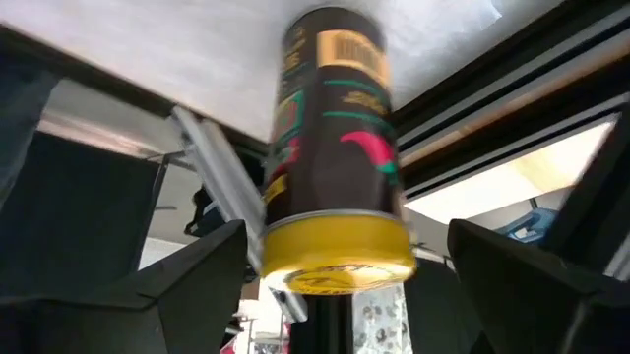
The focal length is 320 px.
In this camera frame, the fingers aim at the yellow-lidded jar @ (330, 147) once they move up.
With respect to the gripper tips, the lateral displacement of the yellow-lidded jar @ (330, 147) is 0.7 cm to the left.
